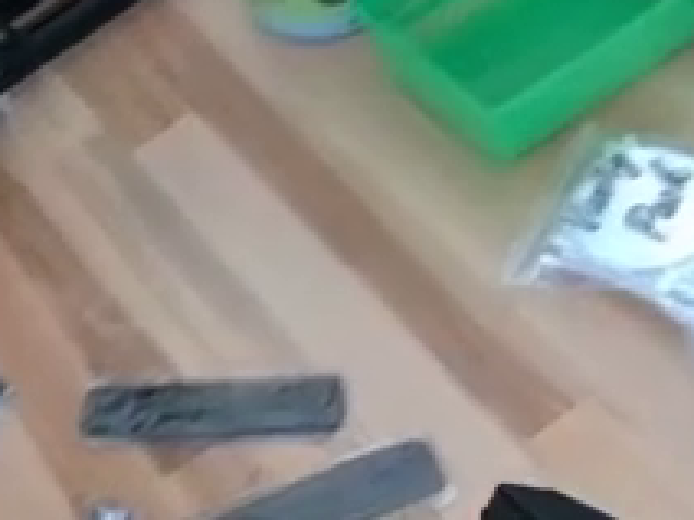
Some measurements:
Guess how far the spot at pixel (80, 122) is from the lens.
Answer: Looks like 62.4 centimeters.
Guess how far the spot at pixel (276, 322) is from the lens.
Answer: Looks like 52.3 centimeters.
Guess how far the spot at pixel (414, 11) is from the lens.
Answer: Looks like 58.7 centimeters.
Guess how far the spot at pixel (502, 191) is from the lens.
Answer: Looks like 54.8 centimeters.
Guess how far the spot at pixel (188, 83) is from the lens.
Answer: Looks like 62.6 centimeters.
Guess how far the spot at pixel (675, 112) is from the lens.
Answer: Looks like 55.9 centimeters.
